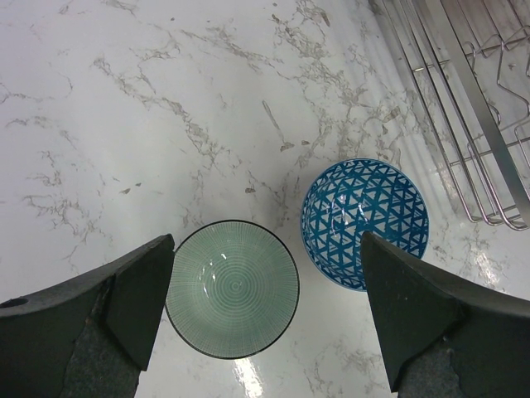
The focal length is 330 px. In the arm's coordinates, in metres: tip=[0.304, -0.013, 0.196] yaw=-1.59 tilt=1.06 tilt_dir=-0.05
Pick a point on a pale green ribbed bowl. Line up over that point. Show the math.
Pale green ribbed bowl: at (233, 300)
Going straight down, the gripper lands at: (259, 249)
Error right in the image ≈ -0.025 m
Error up in the image ≈ -0.047 m
Image right, in the arm's axes = (cos(yaw), sin(yaw)) = (cos(-1.59), sin(-1.59)) = (-0.019, -1.000)
Image up, in the arm's axes = (-sin(yaw), cos(yaw)) = (1.000, -0.019)
Move = error right × image right + error up × image up = -0.025 × (-0.019, -1.000) + (-0.047) × (1.000, -0.019) = (-0.047, 0.026) m
Target = tip + move = (0.304, -0.013) + (-0.047, 0.026) = (0.257, 0.013) m
Distance to move = √((-0.047)² + 0.026²) = 0.054 m
Lined up before moving (within 0.02 m)? 0.054 ≥ 0.02, so no
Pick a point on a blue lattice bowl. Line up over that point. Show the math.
Blue lattice bowl: at (361, 195)
Going straight down, the gripper lands at: (259, 249)
Error right in the image ≈ 0.104 m
Error up in the image ≈ 0.055 m
Image right, in the arm's axes = (cos(yaw), sin(yaw)) = (cos(-1.59), sin(-1.59)) = (-0.019, -1.000)
Image up, in the arm's axes = (-sin(yaw), cos(yaw)) = (1.000, -0.019)
Move = error right × image right + error up × image up = 0.104 × (-0.019, -1.000) + 0.055 × (1.000, -0.019) = (0.053, -0.105) m
Target = tip + move = (0.304, -0.013) + (0.053, -0.105) = (0.357, -0.118) m
Distance to move = √(0.053² + (-0.105)²) = 0.118 m
Lined up before moving (within 0.02 m)? 0.118 ≥ 0.02, so no
